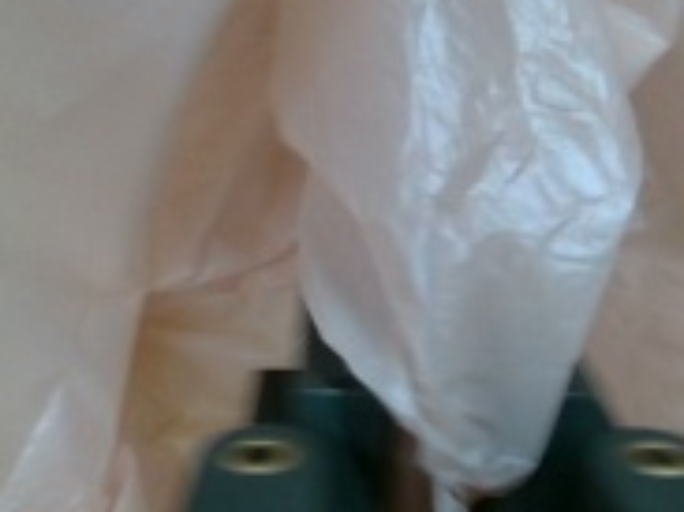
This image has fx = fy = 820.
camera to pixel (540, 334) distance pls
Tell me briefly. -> Roughly 0.079 meters.
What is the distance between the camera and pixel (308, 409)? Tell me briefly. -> Roughly 0.082 meters from the viewpoint.
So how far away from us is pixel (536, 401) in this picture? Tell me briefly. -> Around 0.079 meters.
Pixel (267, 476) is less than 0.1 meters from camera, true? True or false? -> true
